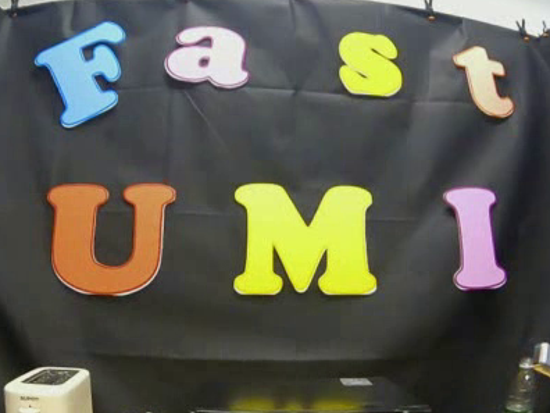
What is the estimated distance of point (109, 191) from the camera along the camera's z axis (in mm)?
980

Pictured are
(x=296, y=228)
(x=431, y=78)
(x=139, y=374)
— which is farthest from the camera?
(x=431, y=78)

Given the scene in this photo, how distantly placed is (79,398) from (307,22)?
1209 mm

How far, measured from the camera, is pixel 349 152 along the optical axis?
42.78 inches

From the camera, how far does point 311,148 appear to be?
1.074 metres

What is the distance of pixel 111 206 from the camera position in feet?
3.178

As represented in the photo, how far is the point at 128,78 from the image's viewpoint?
3.521ft

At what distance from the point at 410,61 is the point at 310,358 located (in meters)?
0.952

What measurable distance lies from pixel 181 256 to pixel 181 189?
0.579 ft

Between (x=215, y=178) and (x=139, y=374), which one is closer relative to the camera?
(x=139, y=374)

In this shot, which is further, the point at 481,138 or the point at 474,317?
the point at 481,138

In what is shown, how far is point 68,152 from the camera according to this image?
39.11 inches

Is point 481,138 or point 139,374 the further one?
point 481,138

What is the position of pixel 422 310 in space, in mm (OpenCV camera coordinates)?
(351, 256, 964)

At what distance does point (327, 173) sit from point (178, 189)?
0.354 metres

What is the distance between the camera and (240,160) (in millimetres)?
1043

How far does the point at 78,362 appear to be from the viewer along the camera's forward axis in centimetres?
84.8

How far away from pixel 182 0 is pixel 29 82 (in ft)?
1.711

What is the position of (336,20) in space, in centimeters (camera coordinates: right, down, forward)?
(20.9, -63.0, 121.9)

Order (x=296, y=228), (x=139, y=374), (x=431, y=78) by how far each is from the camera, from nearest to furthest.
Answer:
(x=139, y=374)
(x=296, y=228)
(x=431, y=78)

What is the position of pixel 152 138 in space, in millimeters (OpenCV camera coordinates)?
(-288, -192, 1032)

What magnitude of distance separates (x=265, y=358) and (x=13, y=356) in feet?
1.928

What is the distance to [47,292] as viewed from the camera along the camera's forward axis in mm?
882
